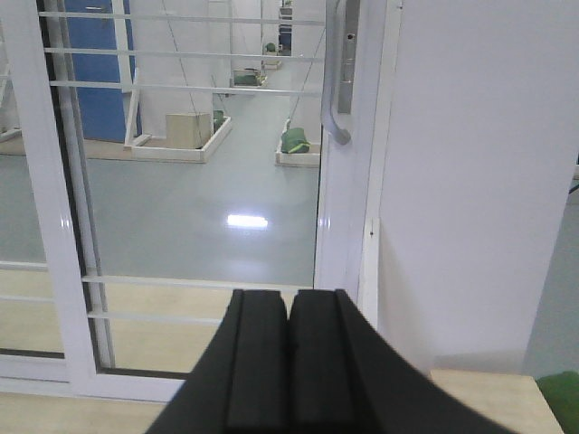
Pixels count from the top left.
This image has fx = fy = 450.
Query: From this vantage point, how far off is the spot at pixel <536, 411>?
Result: approx. 39.5 in
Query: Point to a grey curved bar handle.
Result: <329, 81>
